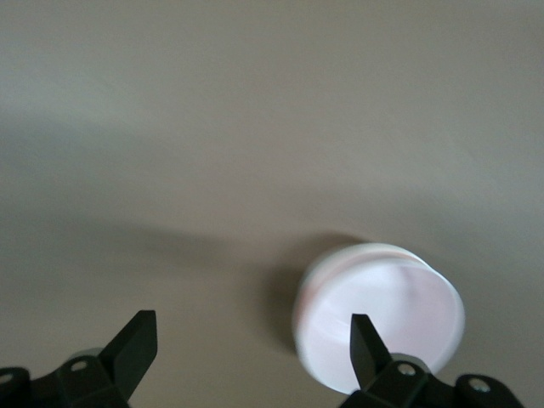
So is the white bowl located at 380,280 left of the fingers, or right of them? right
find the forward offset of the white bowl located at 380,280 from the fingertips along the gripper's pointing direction 3.5 in
